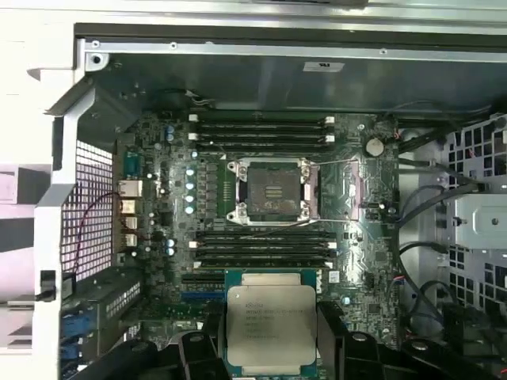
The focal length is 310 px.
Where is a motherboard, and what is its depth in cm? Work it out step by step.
Position in the image: (259, 214)
Edge pixels: (123, 245), (389, 243)
Size in pixels = √((389 − 123)² + (245 − 243)²) = 266 px
Real size ≈ 29.3 cm
Distance from the camera = focal length × real size ÷ size in pixels = 310 × 29.3 ÷ 266 = 34.1 cm
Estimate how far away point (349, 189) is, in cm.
35.5
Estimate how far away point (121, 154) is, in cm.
33.0
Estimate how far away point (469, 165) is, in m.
0.332
